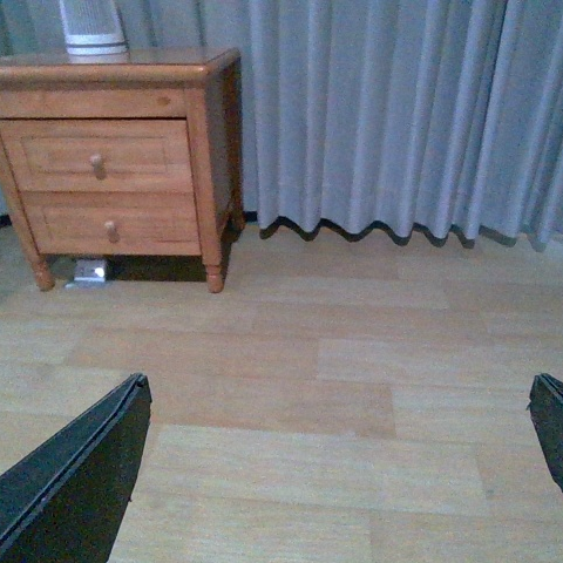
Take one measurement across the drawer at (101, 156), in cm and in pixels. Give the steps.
Physical size ~ 37.2 cm
Opposite edges: (8, 156), (189, 156)
Apparent size = 189 - 8 = 181 px
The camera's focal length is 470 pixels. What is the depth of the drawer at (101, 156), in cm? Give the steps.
Depth = focal length * physical size / apparent size = 470 * 37.2 / 181 = 96.6 cm
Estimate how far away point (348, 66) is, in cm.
109.7
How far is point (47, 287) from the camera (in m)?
1.113
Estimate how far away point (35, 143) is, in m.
0.933
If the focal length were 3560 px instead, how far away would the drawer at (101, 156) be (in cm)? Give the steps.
Depth = focal length * physical size / apparent size = 3560 * 37.2 / 181 = 731.7 cm
